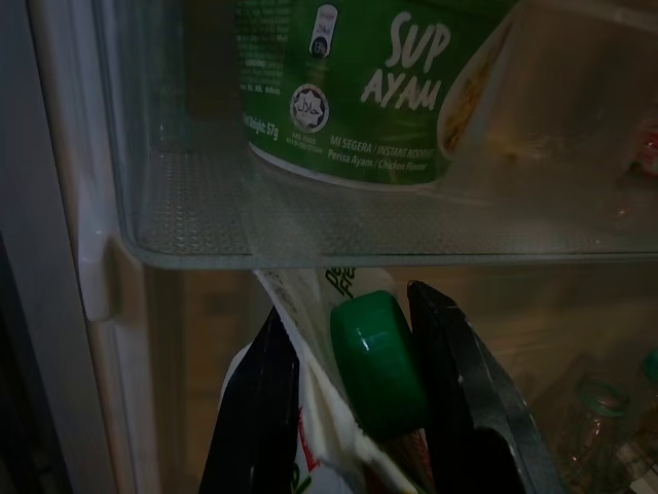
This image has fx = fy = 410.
Is pixel <117, 408> nearer the camera than pixel <313, 429> is?
Answer: no
Pixel <294, 315> — depth?
Answer: approximately 7.8 cm
I'd like the distance from the camera to pixel <395, 324>.
Answer: approximately 8.2 cm
From the camera, how far is pixel <294, 382>?
Answer: approximately 7.1 cm
Pixel <407, 425>: more than 5 cm from the lens or not?
Answer: yes
